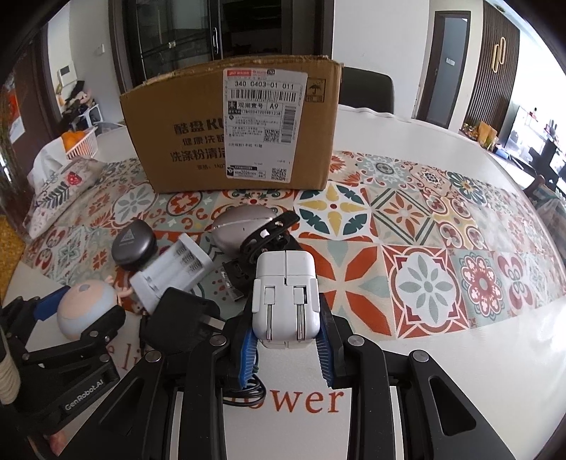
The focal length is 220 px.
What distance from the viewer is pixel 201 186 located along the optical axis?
25.3cm

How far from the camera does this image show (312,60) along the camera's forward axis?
0.470 feet

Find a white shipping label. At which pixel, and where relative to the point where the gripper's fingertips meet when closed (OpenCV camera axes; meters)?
[233, 127], offset (-0.055, -0.154, 0.066)

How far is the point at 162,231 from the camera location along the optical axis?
22.4 cm

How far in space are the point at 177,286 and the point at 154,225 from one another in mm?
105

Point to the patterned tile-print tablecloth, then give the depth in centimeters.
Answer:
(406,226), 22.7 centimeters

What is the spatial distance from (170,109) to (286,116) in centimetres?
12.0

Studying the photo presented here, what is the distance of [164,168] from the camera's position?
225 mm

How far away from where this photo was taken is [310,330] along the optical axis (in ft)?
0.28

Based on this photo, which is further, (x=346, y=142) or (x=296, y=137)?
(x=346, y=142)

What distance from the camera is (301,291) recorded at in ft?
0.31

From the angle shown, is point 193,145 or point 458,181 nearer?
point 193,145

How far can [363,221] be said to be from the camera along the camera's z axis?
0.755 feet

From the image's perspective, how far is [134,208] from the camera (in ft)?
0.82

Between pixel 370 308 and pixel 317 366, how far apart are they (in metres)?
0.07

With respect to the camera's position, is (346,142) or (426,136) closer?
(346,142)

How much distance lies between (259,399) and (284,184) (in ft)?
0.74

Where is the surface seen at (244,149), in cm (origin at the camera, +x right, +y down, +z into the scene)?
(-4.5, -10.2, 21.7)

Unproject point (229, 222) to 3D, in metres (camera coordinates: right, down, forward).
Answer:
(-0.051, -0.019, 0.191)
